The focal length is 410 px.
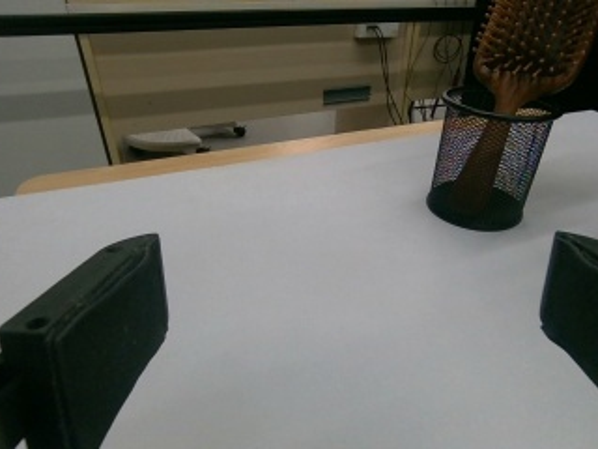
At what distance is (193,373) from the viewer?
0.22 metres

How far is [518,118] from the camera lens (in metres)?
0.28

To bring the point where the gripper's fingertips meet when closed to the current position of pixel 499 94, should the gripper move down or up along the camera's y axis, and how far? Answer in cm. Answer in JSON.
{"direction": "up", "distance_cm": 11.6}

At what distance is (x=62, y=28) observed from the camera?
0.91m

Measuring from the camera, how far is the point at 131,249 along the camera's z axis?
0.275 ft

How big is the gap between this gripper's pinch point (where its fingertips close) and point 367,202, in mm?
267

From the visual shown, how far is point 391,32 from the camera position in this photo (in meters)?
1.53

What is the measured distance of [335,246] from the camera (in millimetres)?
316

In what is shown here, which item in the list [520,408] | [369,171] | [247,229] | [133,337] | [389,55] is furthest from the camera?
[389,55]

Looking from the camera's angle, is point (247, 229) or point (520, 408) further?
point (247, 229)

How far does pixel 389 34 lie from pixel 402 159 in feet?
4.18

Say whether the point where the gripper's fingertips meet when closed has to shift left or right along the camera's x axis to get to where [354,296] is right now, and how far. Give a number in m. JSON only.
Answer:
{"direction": "right", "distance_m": 0.024}

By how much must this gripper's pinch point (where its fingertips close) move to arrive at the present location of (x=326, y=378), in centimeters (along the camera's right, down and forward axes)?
(0.2, 7.3, 9.9)

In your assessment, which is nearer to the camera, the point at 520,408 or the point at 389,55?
the point at 520,408

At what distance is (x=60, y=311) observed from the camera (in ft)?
0.20

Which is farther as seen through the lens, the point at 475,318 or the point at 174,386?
the point at 475,318

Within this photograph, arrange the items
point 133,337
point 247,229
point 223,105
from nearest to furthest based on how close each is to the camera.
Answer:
point 133,337 → point 247,229 → point 223,105

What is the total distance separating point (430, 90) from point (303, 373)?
1748 mm

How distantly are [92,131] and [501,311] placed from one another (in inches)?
53.29

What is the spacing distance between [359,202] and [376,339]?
16.5 cm

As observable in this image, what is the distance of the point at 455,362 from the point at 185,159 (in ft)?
1.31

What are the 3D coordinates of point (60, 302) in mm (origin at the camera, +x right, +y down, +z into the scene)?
(-38, 12, 65)

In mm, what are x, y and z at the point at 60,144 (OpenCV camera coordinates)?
(-744, -248, 1280)

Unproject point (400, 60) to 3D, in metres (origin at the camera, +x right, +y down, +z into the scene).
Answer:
(0.408, -0.654, 1.609)

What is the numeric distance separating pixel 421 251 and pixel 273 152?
274 millimetres

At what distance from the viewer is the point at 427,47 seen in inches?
63.89

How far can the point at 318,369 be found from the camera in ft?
0.71
